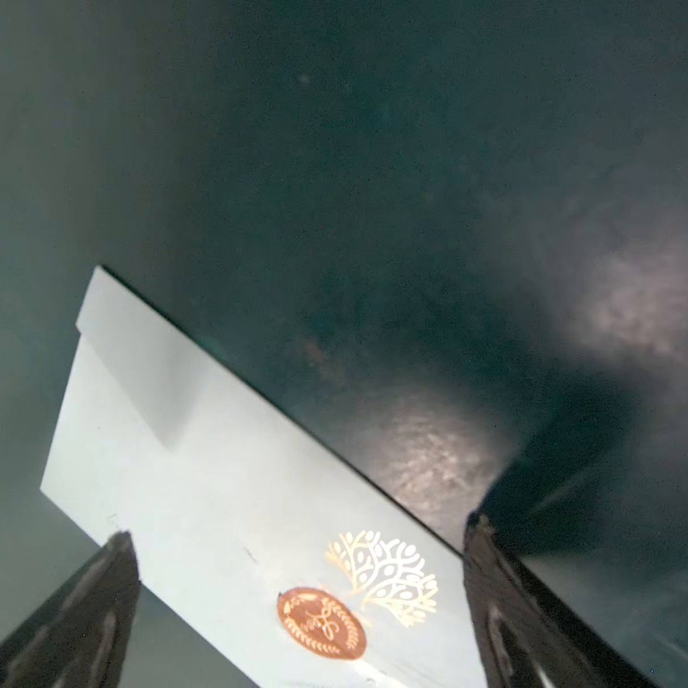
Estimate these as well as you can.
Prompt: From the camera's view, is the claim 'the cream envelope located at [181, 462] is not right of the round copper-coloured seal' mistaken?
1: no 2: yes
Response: 1

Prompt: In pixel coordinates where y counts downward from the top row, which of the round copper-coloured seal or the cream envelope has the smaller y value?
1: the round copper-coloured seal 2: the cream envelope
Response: 2

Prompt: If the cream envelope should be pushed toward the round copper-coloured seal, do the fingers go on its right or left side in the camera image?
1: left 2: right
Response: 1

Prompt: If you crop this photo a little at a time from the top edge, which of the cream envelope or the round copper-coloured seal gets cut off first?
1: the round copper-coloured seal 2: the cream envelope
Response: 2

